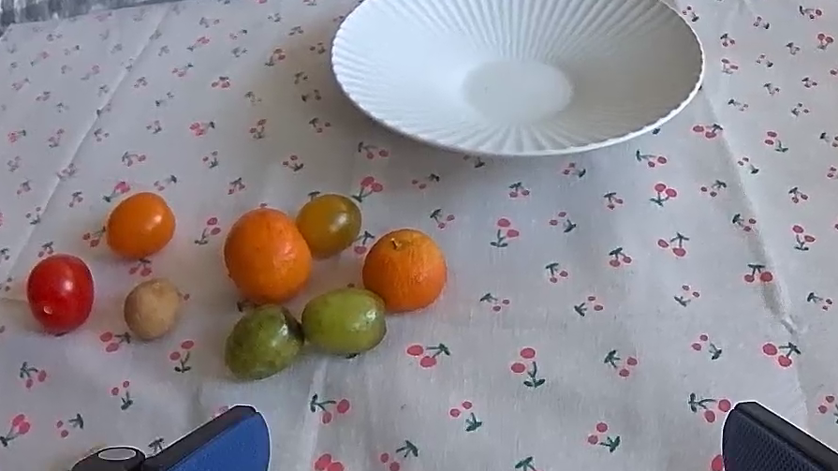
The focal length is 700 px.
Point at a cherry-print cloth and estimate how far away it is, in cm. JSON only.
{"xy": [831, 243], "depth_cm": 33.7}
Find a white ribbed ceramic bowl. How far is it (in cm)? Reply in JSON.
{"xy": [473, 58], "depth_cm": 43.6}
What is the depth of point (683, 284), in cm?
32.0
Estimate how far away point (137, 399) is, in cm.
27.4
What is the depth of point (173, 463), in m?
0.092
